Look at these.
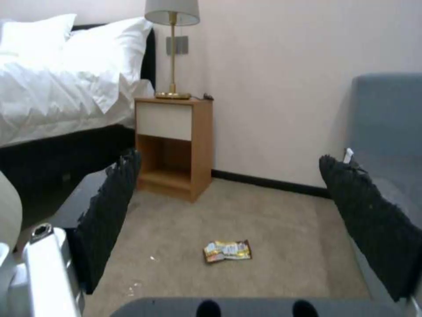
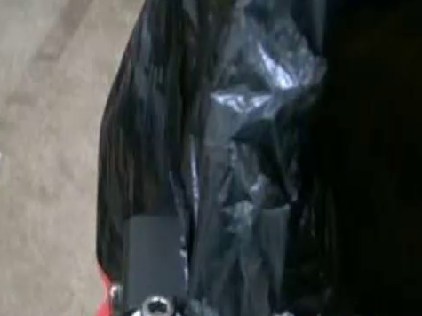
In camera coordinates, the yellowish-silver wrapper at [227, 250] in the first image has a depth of 0.87 metres.
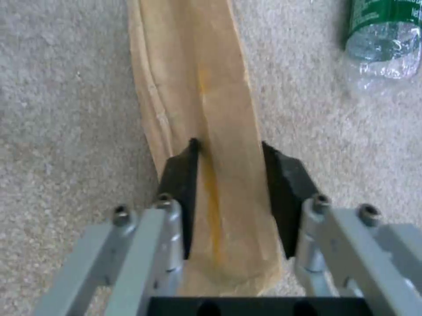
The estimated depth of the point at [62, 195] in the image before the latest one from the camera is 0.67 metres.
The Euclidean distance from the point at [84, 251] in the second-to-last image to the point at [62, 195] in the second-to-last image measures 0.09 metres.
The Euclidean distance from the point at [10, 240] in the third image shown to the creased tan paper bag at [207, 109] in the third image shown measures 0.14 metres.
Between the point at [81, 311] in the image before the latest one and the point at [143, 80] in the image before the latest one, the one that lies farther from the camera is the point at [81, 311] in the image before the latest one.
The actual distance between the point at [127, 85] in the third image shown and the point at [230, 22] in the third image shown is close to 0.08 metres.
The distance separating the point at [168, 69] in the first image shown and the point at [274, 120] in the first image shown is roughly 0.82 metres.
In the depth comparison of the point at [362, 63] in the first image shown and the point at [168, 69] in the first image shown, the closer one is the point at [362, 63] in the first image shown.
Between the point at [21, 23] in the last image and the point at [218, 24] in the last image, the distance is 0.12 metres.
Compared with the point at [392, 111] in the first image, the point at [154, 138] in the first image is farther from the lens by 0.39 metres.
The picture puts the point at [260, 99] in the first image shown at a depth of 1.40 metres.
